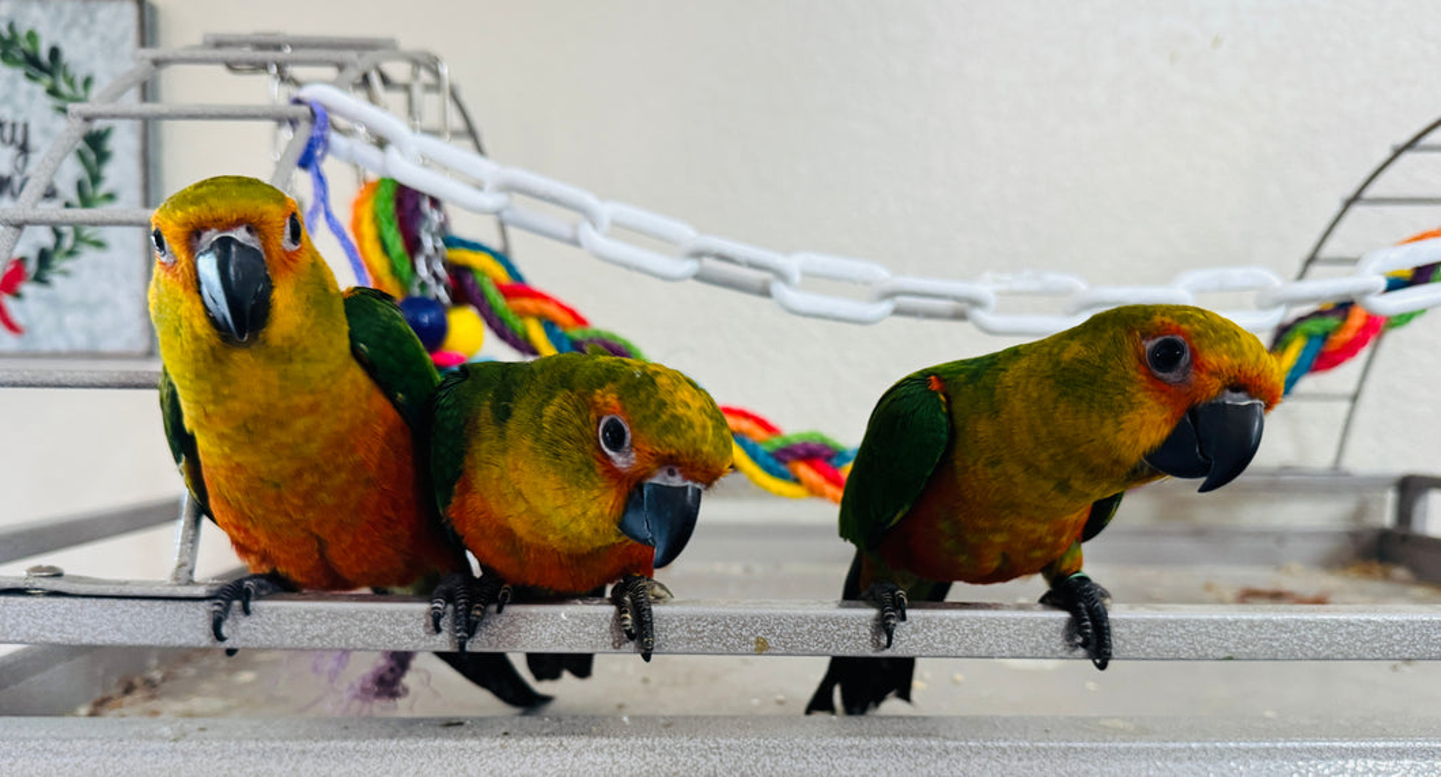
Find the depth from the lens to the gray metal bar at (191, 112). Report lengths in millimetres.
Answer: 269
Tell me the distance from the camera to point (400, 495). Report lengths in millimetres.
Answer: 229
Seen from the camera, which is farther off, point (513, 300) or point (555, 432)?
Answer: point (513, 300)
